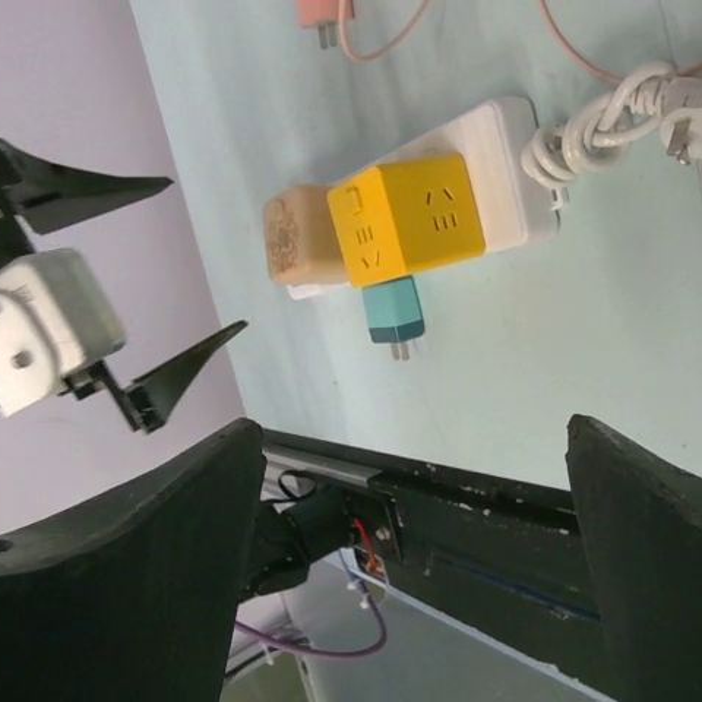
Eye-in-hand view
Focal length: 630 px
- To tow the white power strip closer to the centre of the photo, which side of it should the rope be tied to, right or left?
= left
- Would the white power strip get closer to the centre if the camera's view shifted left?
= no
